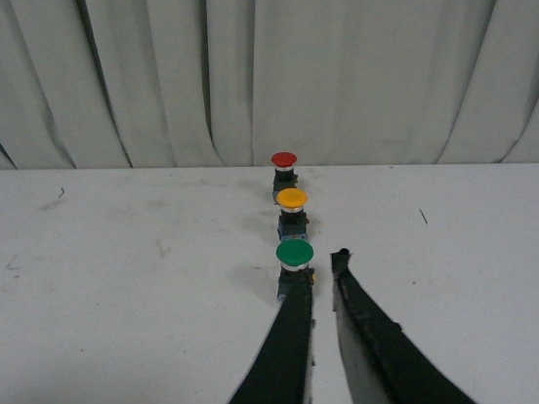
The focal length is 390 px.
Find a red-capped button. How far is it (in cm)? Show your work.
Location: (283, 159)
Edge pixels: (271, 160), (296, 160)
Apparent size = 296 − 271 = 25 px
Real size ≈ 3.6 cm
Depth = focal length × real size ÷ apparent size = 390 × 3.6 ÷ 25 = 56.2 cm
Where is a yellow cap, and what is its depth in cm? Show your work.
Location: (291, 198)
Edge pixels: (277, 198), (307, 198)
Apparent size = 307 − 277 = 30 px
Real size ≈ 3.7 cm
Depth = focal length × real size ÷ apparent size = 390 × 3.7 ÷ 30 = 48.1 cm
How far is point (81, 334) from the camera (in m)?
0.412
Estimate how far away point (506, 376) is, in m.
0.357
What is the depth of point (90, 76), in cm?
61.9
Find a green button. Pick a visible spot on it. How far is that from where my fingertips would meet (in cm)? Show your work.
Where the fingertips would meet: pixel (304, 276), depth ≈ 10.0 cm
Green button: pixel (294, 253), depth ≈ 39.4 cm
Ahead = object depth − fingertip depth = 39.4 − 10.0 = 29.4 cm
Right of the fingertips ≈ 1.3 cm
Down from the fingertips ≈ 4.2 cm
Distance = √(ahead² + right² + down²) = √(29.4² + 1.3² + 4.2²) = 29.7 cm
